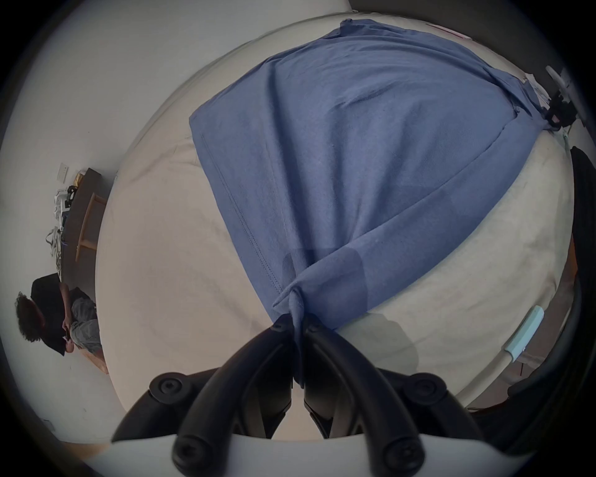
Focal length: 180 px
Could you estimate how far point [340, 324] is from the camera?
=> 11.3 cm
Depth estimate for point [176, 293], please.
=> 16.1 cm
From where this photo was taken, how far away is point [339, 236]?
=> 11.7 cm
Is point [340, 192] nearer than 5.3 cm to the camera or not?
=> no
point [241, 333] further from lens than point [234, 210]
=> no
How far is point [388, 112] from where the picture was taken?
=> 12.6 cm
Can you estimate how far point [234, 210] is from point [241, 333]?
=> 10.9 cm
